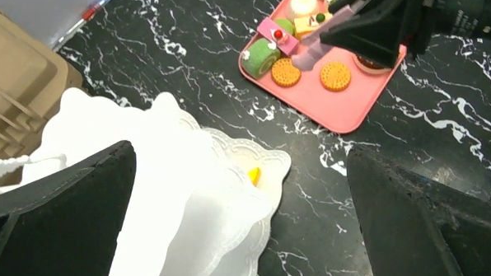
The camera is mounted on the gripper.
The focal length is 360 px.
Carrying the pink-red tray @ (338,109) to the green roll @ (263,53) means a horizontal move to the left in the frame.
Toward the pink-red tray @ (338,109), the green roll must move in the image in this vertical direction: down.
